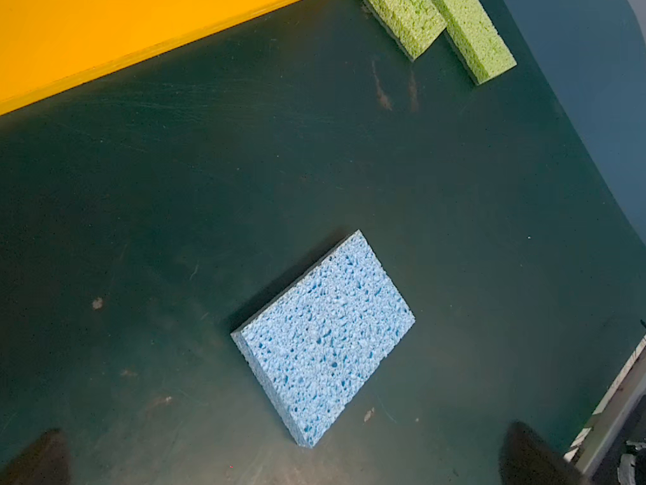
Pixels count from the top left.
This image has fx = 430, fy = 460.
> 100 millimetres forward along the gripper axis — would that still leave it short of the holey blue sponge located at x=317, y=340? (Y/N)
Y
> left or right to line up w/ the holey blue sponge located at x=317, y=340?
right
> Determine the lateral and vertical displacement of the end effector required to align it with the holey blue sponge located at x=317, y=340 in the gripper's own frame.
right 24 millimetres and down 110 millimetres
